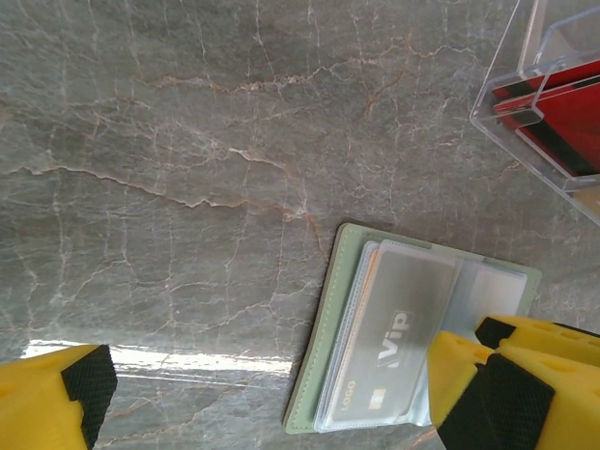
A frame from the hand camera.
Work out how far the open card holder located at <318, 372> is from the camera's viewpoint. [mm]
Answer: 179mm.
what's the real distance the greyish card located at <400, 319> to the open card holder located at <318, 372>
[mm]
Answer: 48mm.
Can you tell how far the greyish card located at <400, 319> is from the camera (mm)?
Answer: 190mm.
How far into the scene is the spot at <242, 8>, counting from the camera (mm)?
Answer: 134mm.
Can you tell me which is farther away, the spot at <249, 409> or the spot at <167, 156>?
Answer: The spot at <249, 409>.
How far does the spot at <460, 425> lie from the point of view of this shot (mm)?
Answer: 149mm.
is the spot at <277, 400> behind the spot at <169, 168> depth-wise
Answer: Yes.
